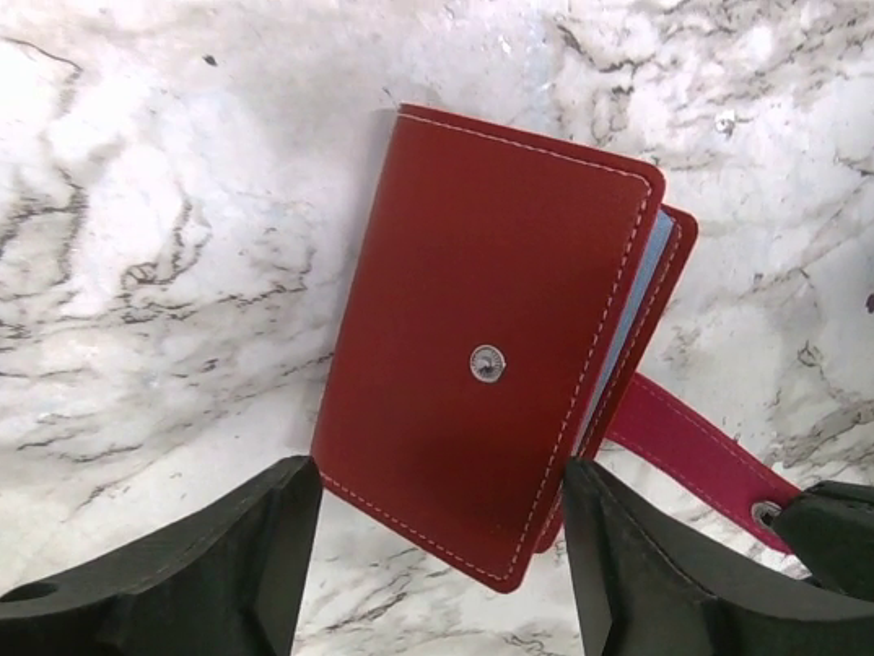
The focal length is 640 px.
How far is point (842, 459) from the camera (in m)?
0.282
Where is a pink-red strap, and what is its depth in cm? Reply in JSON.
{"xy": [651, 425], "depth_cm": 16.6}
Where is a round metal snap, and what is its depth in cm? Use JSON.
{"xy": [485, 360], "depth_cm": 15.0}
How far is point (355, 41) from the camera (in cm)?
15.6
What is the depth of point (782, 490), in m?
0.148
